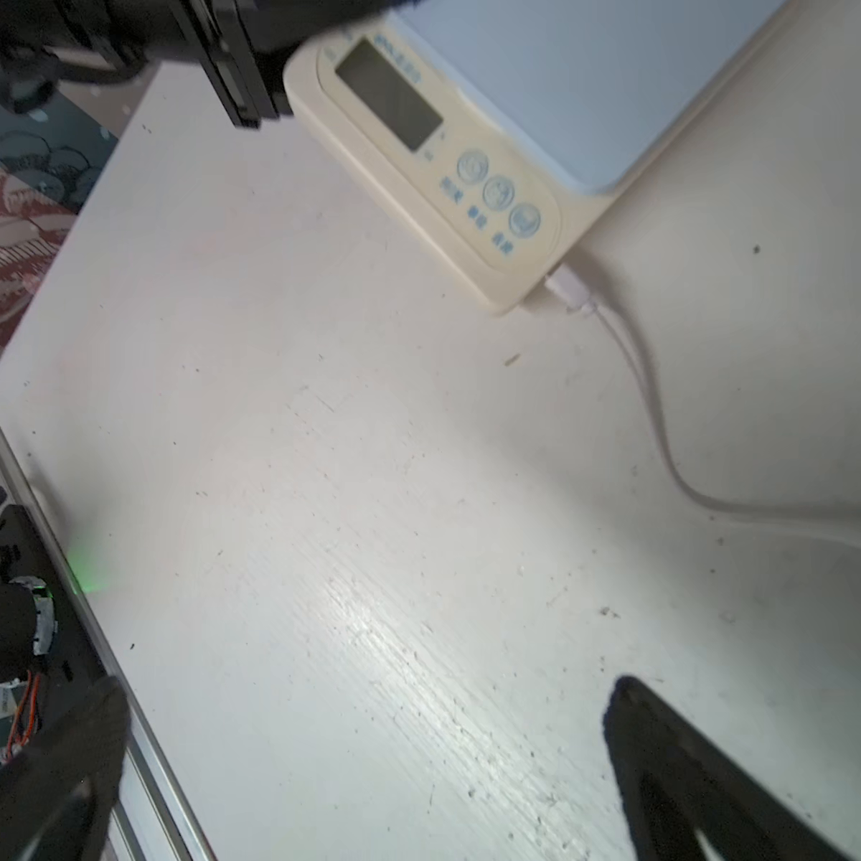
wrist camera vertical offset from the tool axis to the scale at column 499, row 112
The up/down offset of the scale at column 499, row 112 from the tool axis, in the gripper's frame, is 4 inches up.
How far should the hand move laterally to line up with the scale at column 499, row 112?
The TCP must translate sideways to align with the scale at column 499, row 112, by 2 inches to the right.
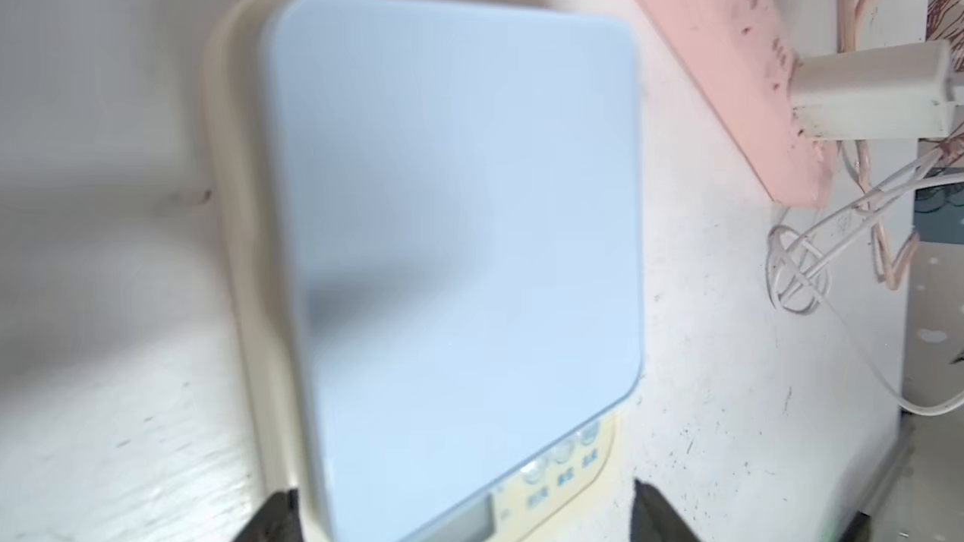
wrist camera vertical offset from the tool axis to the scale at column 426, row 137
The up/down offset of the scale at column 426, row 137 from the tool axis, in the gripper's frame, is 2 inches up.
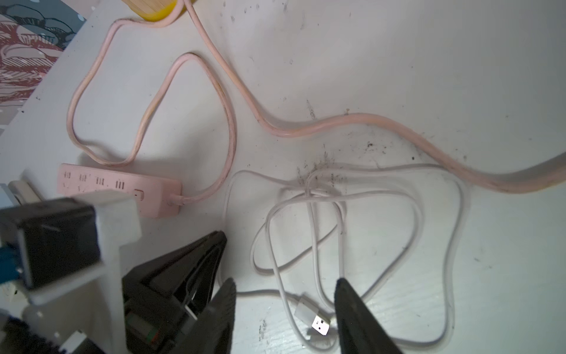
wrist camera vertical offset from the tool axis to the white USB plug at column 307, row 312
The up/down offset of the white USB plug at column 307, row 312 from the tool axis, in the gripper's frame, is 4 inches down.
